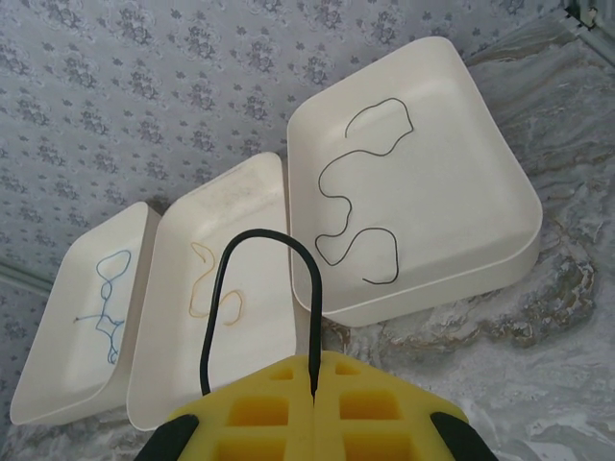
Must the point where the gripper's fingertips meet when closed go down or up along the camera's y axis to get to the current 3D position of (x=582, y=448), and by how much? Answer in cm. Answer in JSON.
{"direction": "down", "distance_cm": 13.2}

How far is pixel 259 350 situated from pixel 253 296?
0.271 ft

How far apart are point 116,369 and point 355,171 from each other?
1.428ft

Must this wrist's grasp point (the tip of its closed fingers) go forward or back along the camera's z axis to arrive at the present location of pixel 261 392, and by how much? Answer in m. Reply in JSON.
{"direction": "back", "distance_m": 0.021}

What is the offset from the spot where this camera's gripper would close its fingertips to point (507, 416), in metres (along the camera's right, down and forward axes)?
(0.171, 0.125, 0.227)

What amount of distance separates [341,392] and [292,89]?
588mm

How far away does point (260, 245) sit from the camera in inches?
23.06

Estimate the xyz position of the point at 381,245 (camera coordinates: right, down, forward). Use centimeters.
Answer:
(9.2, 1.8, 47.1)

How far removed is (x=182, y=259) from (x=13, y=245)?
47.3 cm

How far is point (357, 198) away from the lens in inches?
20.82

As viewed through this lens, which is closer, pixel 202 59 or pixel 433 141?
pixel 433 141

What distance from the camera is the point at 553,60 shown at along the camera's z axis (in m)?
0.48

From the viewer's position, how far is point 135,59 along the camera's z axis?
0.54 meters

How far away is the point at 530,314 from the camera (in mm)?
350

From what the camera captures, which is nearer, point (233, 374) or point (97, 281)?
point (233, 374)

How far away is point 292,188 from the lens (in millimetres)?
500

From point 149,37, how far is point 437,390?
56.6 centimetres

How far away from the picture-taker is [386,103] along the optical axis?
58.0 centimetres

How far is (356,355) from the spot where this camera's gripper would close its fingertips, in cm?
34.7

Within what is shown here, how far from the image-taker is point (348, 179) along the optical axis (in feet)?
1.83

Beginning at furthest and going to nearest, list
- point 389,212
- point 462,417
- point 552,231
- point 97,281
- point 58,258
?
1. point 58,258
2. point 97,281
3. point 389,212
4. point 552,231
5. point 462,417

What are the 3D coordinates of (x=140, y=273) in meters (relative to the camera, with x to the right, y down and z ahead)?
(-0.270, 0.068, 0.601)

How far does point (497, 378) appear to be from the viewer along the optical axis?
0.34m

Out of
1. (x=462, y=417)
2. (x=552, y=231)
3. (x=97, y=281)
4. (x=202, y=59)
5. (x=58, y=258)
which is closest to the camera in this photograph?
(x=462, y=417)

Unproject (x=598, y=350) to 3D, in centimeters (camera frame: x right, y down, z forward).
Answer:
(24.2, 10.0, 31.1)

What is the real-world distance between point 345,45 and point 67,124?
0.46 m

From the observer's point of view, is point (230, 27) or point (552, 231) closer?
point (552, 231)
